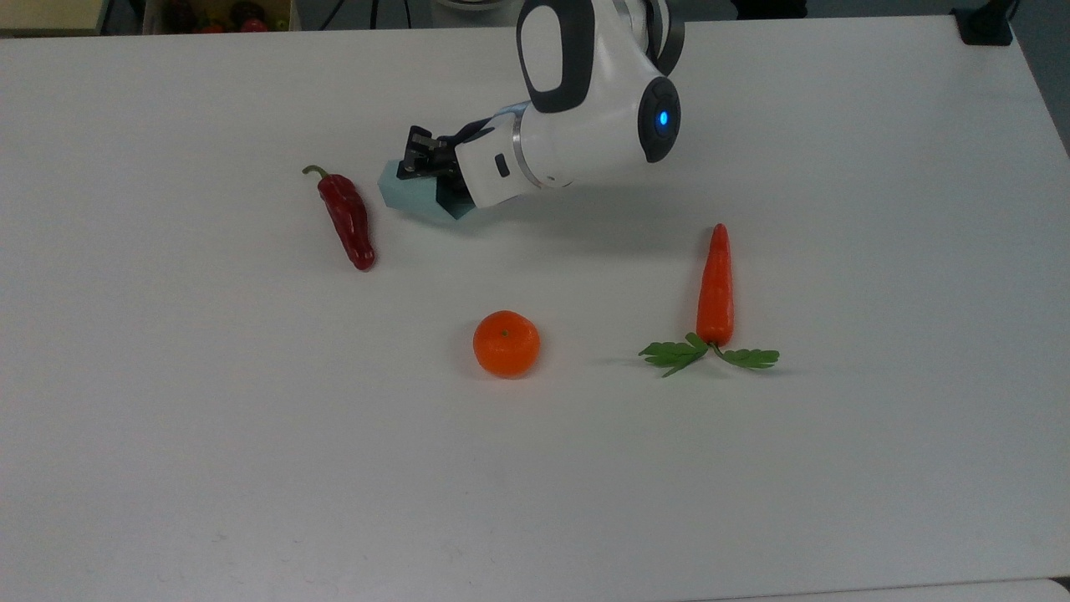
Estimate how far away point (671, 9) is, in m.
0.70
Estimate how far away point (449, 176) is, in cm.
83.3
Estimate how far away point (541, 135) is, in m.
0.68
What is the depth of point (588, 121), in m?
0.64
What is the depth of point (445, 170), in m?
0.80
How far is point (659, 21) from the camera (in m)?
0.69
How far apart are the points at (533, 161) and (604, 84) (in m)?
0.10
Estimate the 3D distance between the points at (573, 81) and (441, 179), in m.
0.26
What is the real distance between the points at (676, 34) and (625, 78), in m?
0.12
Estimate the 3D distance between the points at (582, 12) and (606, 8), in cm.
2.5
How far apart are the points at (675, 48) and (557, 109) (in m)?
0.15
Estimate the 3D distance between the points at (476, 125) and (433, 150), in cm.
5.9
